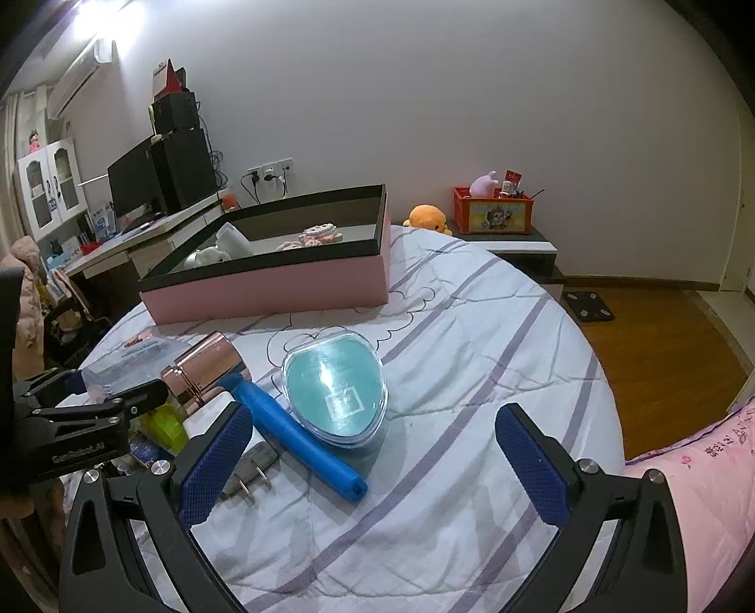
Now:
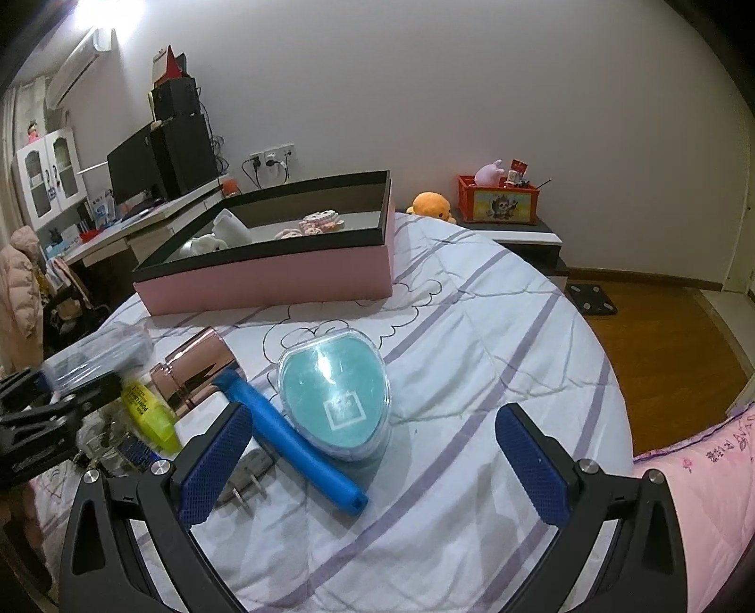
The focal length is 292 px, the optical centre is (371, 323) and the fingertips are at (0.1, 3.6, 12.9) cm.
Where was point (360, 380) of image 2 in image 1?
[359, 377]
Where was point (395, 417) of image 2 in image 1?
[391, 412]
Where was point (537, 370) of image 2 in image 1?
[525, 367]
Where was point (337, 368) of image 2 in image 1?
[337, 366]
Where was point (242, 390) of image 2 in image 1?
[247, 390]
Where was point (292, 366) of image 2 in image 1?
[294, 366]
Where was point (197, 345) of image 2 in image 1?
[206, 348]
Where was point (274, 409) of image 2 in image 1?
[279, 406]
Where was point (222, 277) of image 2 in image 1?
[225, 287]
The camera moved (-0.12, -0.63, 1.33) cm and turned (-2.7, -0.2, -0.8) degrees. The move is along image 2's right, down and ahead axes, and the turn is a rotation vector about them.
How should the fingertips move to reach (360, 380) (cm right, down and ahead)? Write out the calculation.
Same point in image 1: (359, 377)
Lens distortion: small
Corrected for the turn = (359, 377) rotated by (2.7, 0.2, 0.8) degrees = (359, 363)
Disparity in y = 363 − 380 = -17 px
Pixels from centre = 363 − 323 = 40 px
Depth = (focal length × move down − pixels from centre × move ahead) ÷ disparity = (292 × (-0.63) − 40 × 1.33) ÷ (-17) = (-183.96 − 53.2) ÷ (-17) = -237.16 ÷ (-17) = 14.0 cm
Right of the camera = (x − centre x) × depth ÷ focal length = (360 − 371) × 14.0 ÷ 292 = -0.5 cm
Down from the camera = (y − centre y) × depth ÷ focal length = (380 − 323) × 14.0 ÷ 292 = 2.7 cm
Offset = (right, down, depth) − fingertips = (-0.5, 2.7, 14.0) − (0.1, 3.6, 12.9) = (-0.6, -0.9, 1.1) cm
Between the fingers? maybe
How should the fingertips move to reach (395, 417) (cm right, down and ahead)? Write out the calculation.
Same point in image 1: (391, 412)
Lens distortion: small
Corrected for the turn = (391, 412) rotated by (2.7, 0.2, 0.8) degrees = (391, 397)
Disparity in y = 397 − 417 = -20 px
Pixels from centre = 397 − 323 = 74 px
Depth = (focal length × move down − pixels from centre × move ahead) ÷ disparity = (292 × (-0.63) − 74 × 1.33) ÷ (-20) = (-183.96 − 98.42) ÷ (-20) = -282.38 ÷ (-20) = 14.1 cm
Right of the camera ≈ 1.2 cm
Down from the camera ≈ 4.7 cm
Offset = (right, down, depth) − fingertips = (1.2, 4.7, 14.1) − (0.1, 3.6, 12.9) = (1.1, 1.1, 1.2) cm
Between the fingers? maybe
